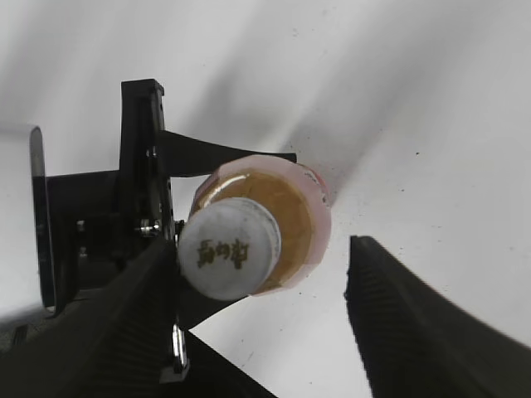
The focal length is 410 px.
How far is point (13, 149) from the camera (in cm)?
13.7
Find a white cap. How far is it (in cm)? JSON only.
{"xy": [229, 240], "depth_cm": 11.6}
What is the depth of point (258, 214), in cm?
12.3
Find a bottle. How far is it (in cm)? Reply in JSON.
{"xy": [255, 235], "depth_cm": 11.7}
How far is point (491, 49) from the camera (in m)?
0.299
